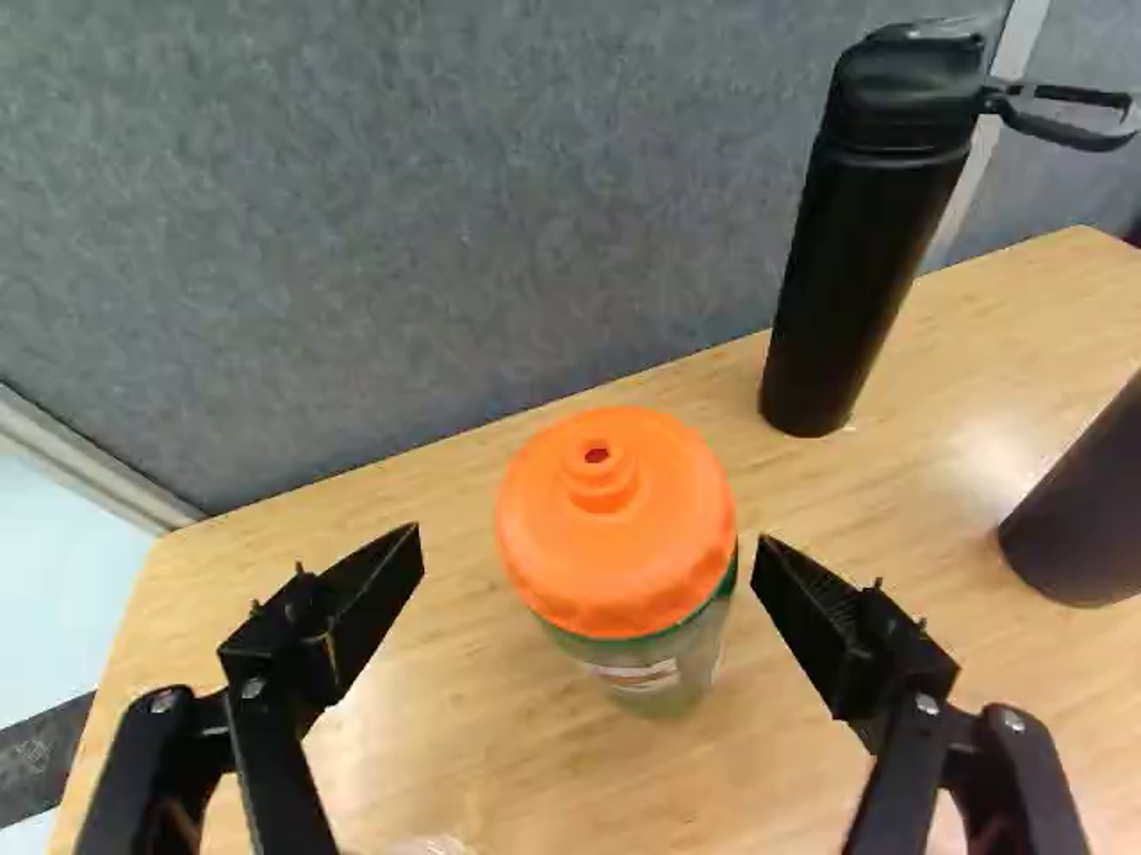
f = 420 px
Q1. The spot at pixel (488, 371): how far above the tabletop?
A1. 4.2 centimetres

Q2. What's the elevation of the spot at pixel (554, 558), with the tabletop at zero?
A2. 20.0 centimetres

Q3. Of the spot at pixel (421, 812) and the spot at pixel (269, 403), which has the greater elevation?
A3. The spot at pixel (269, 403)

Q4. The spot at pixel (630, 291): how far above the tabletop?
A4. 7.6 centimetres

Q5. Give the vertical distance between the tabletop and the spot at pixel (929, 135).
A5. 21.4 centimetres

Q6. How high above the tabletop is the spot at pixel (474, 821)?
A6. 0.0 centimetres

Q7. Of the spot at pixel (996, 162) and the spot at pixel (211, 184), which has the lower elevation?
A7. The spot at pixel (996, 162)

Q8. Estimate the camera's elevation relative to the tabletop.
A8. 29.8 centimetres

